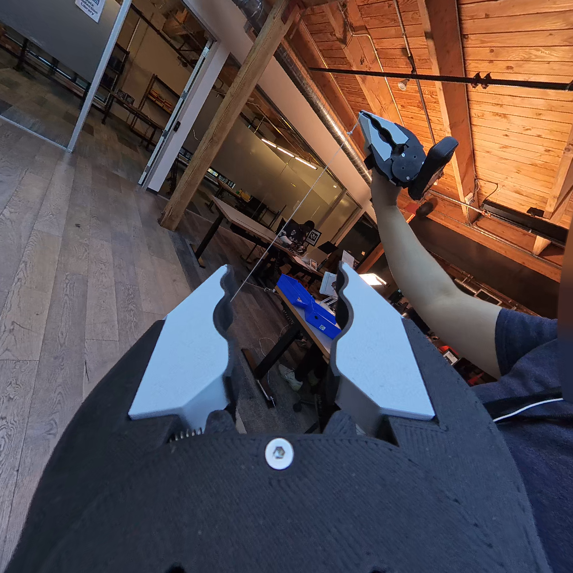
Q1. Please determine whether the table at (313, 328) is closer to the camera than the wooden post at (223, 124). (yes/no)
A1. Yes.

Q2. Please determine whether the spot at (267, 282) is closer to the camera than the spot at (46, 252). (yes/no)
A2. No.

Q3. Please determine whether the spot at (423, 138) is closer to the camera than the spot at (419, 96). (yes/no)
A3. No.

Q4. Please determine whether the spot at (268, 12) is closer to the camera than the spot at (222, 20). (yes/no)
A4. Yes.

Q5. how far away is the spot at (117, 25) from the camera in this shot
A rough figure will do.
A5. 2.8 m.

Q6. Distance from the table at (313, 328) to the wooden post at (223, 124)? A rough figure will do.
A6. 2.6 m.

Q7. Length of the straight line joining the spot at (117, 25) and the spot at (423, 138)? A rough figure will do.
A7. 4.5 m.

